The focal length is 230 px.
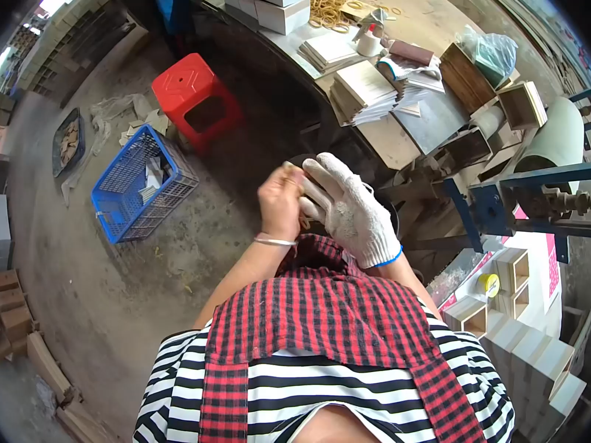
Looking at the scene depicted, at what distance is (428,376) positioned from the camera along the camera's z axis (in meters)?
0.14

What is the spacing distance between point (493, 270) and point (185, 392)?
965 mm

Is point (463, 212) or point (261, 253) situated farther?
point (463, 212)

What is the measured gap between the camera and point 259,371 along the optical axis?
0.16 metres

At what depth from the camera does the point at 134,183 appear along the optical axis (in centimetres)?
127.2

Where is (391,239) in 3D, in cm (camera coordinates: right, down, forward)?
(12.8, 2.3, 28.5)

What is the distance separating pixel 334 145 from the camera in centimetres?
126.5

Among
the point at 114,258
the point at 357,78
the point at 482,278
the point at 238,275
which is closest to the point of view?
the point at 238,275

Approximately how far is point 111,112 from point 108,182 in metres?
0.83

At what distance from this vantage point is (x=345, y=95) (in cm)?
47.3

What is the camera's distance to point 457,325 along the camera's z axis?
516 millimetres

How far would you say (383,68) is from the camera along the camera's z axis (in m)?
0.40

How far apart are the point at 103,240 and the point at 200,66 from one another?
4.691 feet

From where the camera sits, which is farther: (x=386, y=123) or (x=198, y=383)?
(x=386, y=123)

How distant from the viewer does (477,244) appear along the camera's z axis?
0.51m

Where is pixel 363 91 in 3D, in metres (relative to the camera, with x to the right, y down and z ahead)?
(0.156, -0.299, 0.444)

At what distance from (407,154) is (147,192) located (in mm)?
1386

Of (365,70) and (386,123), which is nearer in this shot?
(365,70)

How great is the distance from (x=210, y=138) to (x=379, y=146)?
39.37 inches

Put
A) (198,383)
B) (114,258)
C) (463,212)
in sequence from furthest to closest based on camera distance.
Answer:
(114,258) > (463,212) > (198,383)

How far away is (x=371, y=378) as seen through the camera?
15.2 cm

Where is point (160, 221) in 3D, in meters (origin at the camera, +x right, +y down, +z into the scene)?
(-0.870, -0.009, 1.291)

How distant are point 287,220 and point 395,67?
0.41 meters
